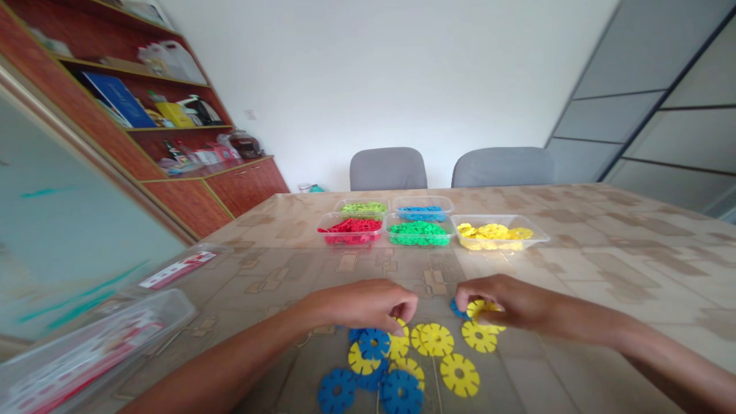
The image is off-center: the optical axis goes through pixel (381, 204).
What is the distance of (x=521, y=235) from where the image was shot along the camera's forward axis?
1.244 ft

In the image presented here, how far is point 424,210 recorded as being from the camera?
1.748 feet

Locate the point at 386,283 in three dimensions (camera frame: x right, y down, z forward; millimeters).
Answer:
(6, 140, 241)

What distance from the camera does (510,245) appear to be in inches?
14.28

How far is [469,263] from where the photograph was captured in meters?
0.35

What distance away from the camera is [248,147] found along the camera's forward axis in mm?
1540

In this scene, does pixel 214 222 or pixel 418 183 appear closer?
pixel 418 183

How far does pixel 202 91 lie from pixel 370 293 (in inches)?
82.02

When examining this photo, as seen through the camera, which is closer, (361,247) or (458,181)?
(361,247)

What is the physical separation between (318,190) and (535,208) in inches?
67.83

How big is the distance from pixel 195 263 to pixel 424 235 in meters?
0.51

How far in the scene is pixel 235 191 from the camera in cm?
131.5

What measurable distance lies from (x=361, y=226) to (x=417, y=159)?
67.9 centimetres

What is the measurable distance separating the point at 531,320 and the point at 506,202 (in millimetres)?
502

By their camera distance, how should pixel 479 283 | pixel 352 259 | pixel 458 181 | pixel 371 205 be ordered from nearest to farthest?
pixel 479 283 < pixel 352 259 < pixel 371 205 < pixel 458 181

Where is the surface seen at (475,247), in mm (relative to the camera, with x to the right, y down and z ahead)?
(200, 121, 385)

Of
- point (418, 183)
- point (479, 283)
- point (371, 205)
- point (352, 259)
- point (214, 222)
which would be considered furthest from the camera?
point (214, 222)

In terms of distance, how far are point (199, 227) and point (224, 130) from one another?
1.11 m

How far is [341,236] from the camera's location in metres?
0.42

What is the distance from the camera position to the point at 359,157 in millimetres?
979

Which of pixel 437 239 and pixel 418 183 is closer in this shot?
pixel 437 239

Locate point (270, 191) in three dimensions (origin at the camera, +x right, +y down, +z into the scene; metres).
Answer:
(-1.021, -0.161, 1.657)

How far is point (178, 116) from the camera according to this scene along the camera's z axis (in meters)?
1.15
